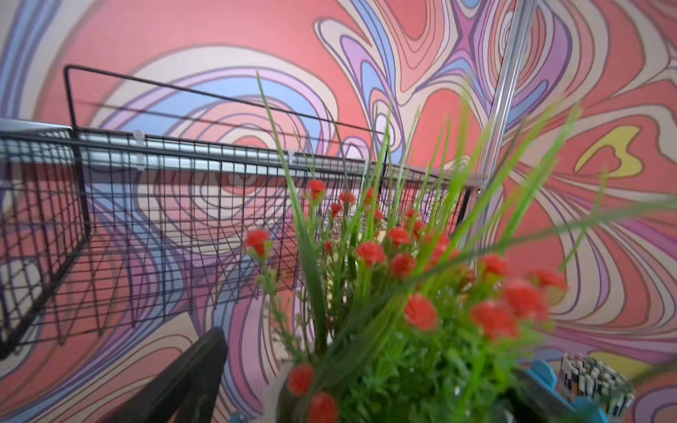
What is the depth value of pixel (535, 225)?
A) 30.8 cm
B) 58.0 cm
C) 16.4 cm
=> B)
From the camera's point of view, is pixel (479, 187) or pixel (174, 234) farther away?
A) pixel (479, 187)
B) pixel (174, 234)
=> A)
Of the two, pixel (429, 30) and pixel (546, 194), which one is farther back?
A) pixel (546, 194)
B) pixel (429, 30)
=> A)
